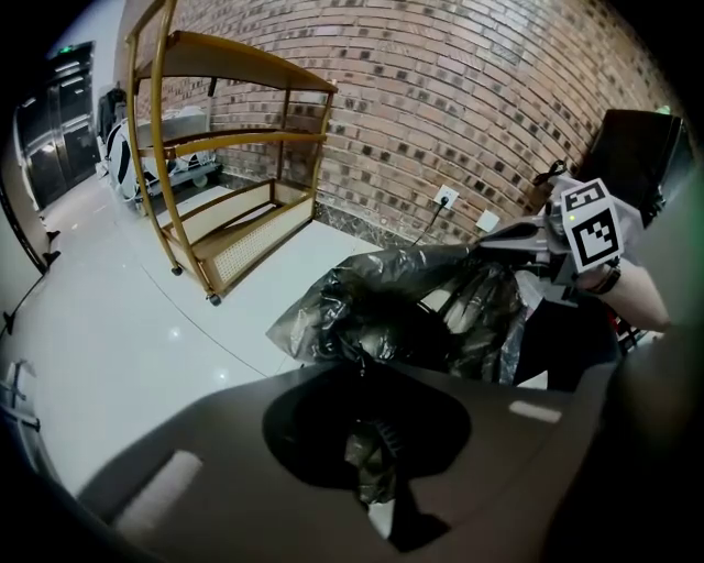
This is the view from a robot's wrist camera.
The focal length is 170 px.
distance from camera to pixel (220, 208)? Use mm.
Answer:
Roughly 569 millimetres.
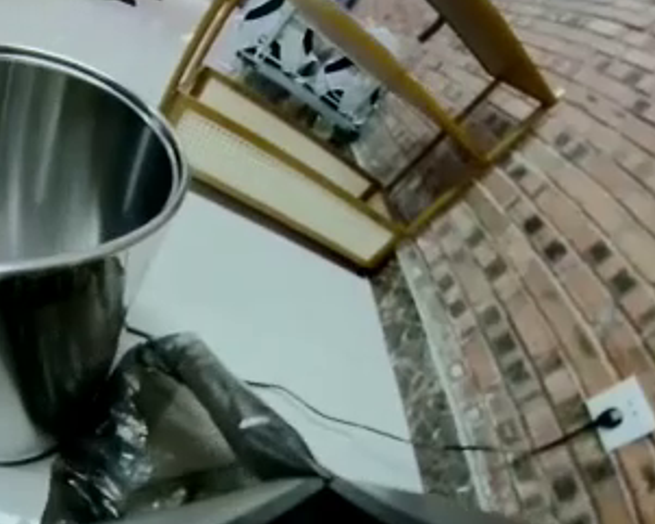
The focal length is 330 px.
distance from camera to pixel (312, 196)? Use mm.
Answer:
Roughly 757 millimetres.
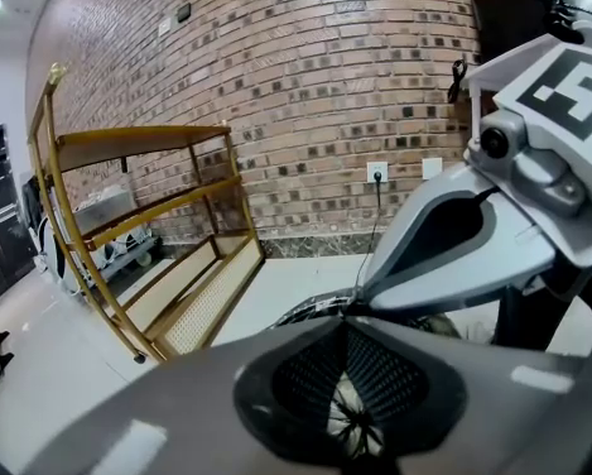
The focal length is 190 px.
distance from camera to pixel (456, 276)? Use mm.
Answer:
Roughly 71 millimetres.
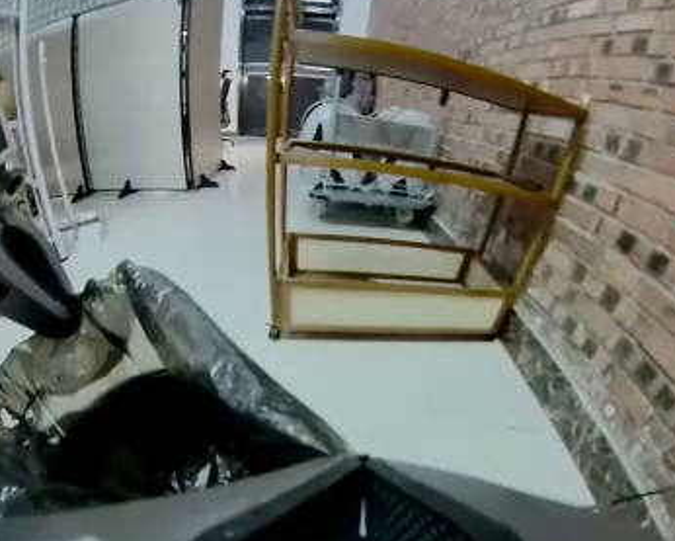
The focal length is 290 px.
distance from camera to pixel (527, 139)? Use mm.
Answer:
Roughly 776 millimetres.
